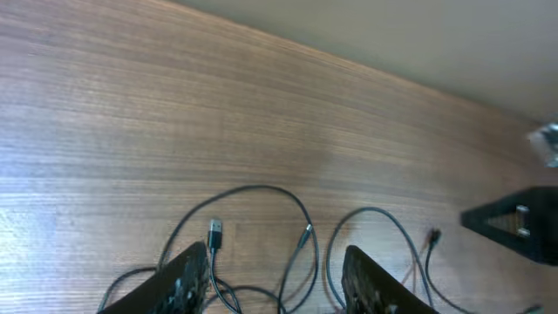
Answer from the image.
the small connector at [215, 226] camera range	30 centimetres
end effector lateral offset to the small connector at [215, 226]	left 7 centimetres
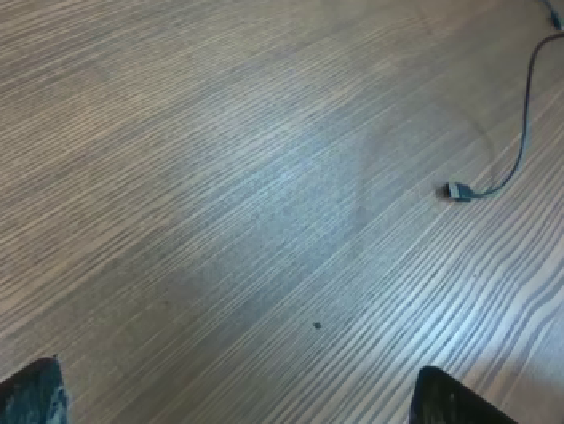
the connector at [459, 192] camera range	44 centimetres
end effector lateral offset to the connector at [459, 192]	right 18 centimetres
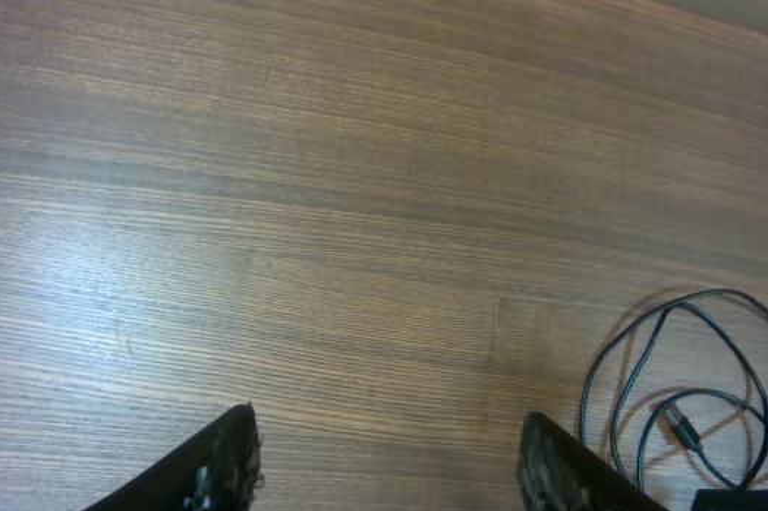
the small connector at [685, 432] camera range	32 centimetres
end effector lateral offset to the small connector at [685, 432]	right 20 centimetres
